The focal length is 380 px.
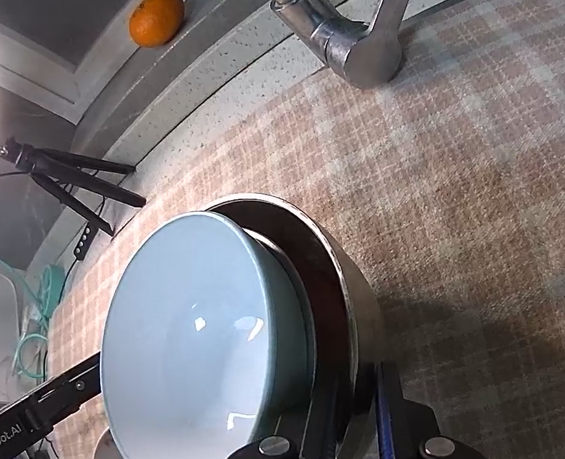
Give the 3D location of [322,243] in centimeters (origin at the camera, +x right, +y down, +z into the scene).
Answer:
(1.4, 0.5, 13.0)

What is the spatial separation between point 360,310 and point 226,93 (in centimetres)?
38.7

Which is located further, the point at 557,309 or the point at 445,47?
the point at 445,47

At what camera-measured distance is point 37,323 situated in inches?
23.19

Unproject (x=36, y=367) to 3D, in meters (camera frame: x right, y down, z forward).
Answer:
(-0.524, 0.255, 0.628)

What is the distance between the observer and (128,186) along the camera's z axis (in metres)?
0.54

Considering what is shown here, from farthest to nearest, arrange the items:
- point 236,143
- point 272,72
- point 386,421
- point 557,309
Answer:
point 272,72, point 236,143, point 557,309, point 386,421

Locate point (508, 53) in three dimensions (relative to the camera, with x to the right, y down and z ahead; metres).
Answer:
(0.135, -0.118, 0.192)

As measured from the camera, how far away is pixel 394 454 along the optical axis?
0.225 feet

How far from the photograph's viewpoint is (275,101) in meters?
0.30

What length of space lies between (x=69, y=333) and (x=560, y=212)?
0.57 m

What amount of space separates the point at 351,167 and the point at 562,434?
0.19 meters

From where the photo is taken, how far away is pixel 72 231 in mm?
636

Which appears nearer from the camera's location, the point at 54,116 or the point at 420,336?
the point at 420,336

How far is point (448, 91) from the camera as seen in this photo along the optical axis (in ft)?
0.69

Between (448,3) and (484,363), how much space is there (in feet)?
0.99

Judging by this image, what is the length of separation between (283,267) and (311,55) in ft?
1.00

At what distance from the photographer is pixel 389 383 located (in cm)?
9.9

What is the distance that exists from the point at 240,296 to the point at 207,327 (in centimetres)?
2.5

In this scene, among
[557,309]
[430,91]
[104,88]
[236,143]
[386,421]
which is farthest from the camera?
[104,88]

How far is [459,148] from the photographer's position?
0.19 meters

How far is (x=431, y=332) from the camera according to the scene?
0.570 feet
